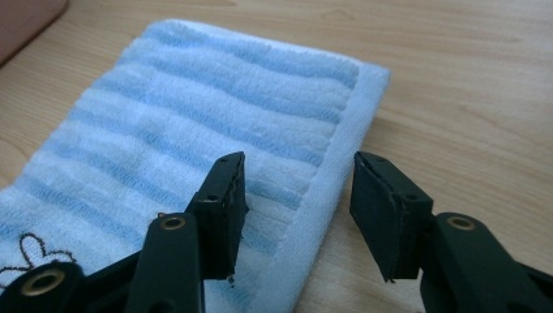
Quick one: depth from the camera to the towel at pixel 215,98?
5.0 in

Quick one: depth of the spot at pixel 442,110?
5.4 in

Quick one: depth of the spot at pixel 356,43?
6.5 in

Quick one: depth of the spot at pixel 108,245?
3.9 in

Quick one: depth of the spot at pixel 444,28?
6.5 in

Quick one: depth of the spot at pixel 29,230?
4.2 in

